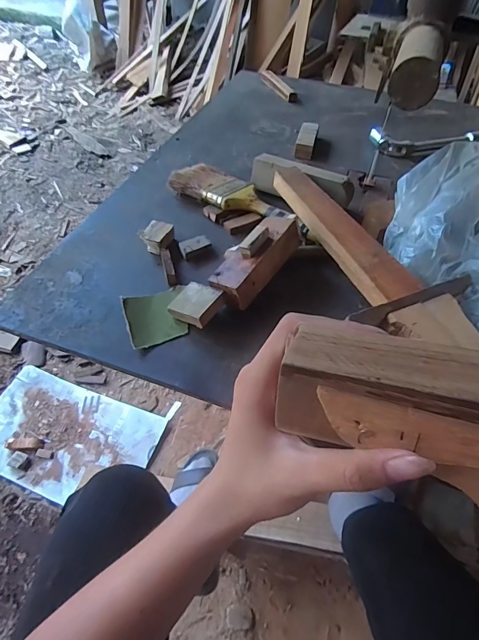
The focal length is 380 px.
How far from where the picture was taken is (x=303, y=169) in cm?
44.0

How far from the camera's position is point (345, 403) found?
0.580ft

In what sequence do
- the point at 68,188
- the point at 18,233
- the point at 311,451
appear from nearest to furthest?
1. the point at 311,451
2. the point at 18,233
3. the point at 68,188

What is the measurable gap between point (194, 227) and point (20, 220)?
2034mm

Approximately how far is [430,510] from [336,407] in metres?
0.56

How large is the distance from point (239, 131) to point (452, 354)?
0.54 meters

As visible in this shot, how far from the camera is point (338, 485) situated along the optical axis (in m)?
0.18

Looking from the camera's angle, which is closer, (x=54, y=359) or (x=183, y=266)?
(x=183, y=266)

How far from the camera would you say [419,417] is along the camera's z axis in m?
0.17

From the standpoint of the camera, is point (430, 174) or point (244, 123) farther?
point (244, 123)

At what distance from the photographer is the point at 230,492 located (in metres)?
0.24

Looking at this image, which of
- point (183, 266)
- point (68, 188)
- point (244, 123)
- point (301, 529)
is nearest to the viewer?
point (183, 266)

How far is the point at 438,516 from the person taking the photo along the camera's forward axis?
583 mm

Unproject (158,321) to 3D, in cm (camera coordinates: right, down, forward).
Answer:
(-7.4, 0.1, 34.7)

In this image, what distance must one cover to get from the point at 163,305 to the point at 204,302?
5.2cm

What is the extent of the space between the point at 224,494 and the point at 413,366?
0.14 m

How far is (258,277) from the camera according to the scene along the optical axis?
0.35 meters

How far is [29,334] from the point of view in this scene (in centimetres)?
34.2

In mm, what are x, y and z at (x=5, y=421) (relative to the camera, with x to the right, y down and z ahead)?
(-756, 327, 1228)

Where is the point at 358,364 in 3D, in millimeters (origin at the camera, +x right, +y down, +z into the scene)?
(55, 20, 177)

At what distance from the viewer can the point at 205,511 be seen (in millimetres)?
246

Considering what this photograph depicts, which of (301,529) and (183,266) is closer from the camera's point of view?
(183,266)

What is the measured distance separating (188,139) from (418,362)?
1.752ft
